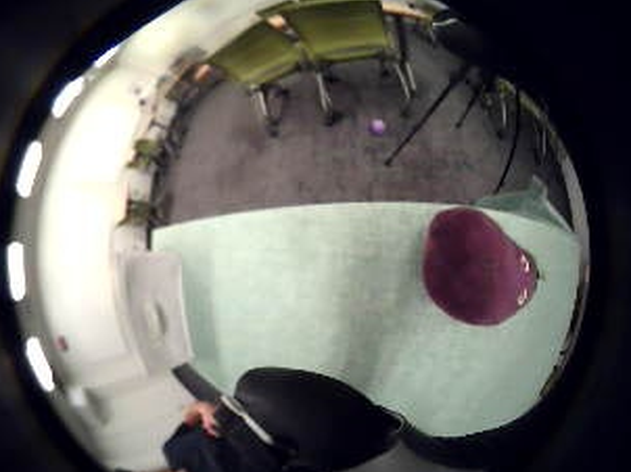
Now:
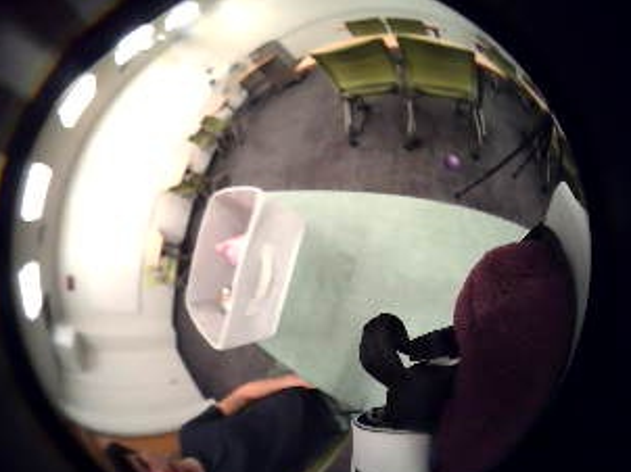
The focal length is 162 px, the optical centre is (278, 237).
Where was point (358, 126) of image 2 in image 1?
[276, 114]
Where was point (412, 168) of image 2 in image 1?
[334, 144]
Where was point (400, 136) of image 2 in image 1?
[318, 114]
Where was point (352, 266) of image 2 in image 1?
[215, 297]
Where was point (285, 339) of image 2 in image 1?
[201, 360]
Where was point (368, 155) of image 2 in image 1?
[289, 142]
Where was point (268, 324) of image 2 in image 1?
[181, 351]
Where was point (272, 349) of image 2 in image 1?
[198, 368]
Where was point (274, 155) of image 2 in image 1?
[205, 164]
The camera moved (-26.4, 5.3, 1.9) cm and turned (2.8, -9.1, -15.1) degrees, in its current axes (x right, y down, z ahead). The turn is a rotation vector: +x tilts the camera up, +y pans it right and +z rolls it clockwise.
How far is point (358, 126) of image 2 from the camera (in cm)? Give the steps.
In image 1: (276, 114)
Lens distortion: too large to triangulate
Depth by eye: about 110.7 cm
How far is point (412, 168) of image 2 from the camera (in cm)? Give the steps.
In image 1: (334, 144)
Lens distortion: too large to triangulate
Depth by eye: about 80.2 cm
